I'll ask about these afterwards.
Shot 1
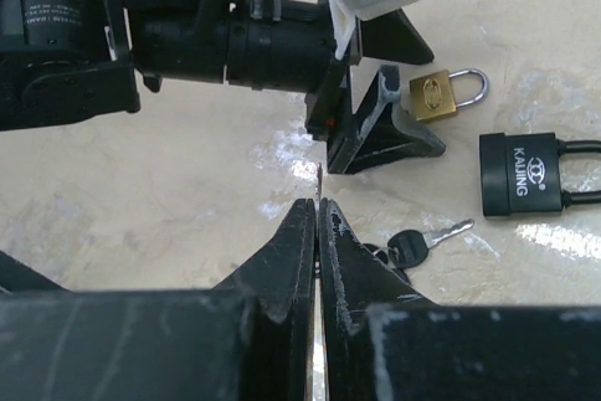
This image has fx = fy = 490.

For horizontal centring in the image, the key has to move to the left.
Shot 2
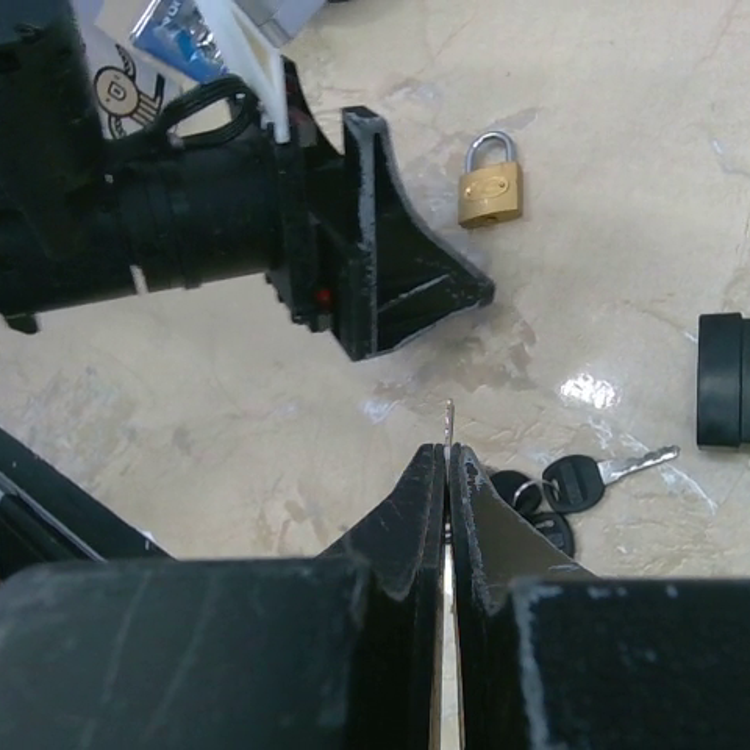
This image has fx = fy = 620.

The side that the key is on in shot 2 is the right.
